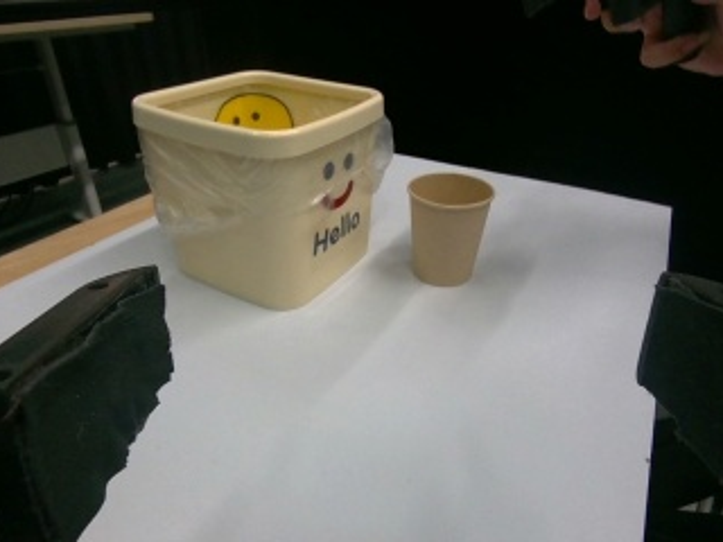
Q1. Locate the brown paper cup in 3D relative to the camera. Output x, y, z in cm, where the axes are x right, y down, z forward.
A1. 7.4, -3.5, 39.1

